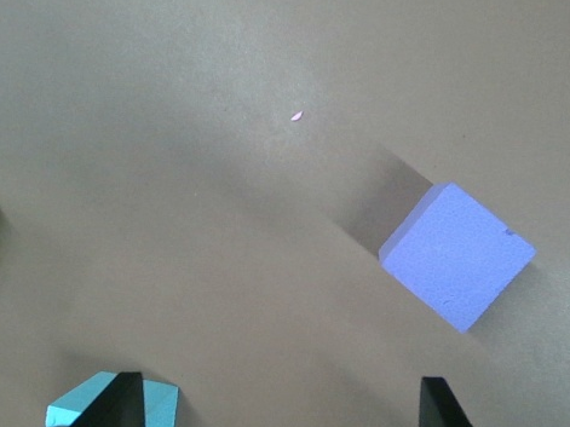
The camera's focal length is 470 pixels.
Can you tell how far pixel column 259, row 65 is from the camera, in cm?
32.7 centimetres
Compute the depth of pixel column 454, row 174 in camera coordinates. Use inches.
12.0 inches
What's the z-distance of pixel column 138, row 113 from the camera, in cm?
34.5 centimetres
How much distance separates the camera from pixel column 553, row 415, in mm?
295 millimetres
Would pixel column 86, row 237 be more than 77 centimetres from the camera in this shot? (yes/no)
No
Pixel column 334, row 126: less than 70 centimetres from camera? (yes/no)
Yes
